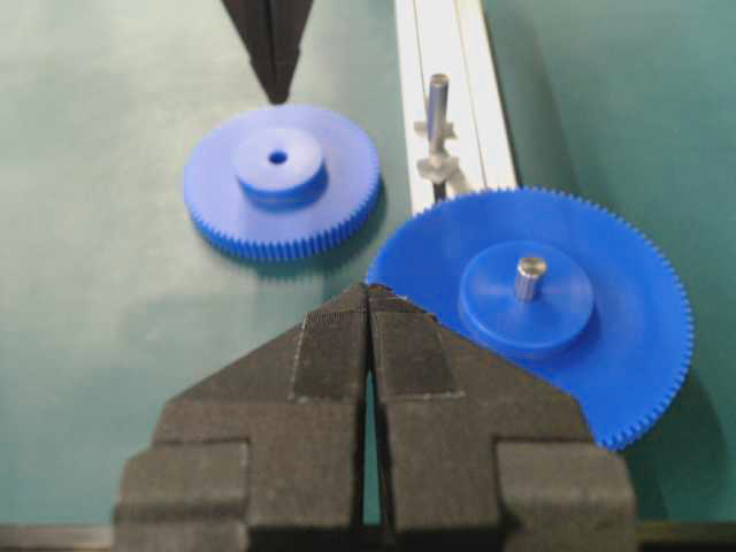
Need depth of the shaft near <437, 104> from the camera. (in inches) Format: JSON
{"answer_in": 17.4}
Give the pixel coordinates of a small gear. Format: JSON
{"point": [335, 196]}
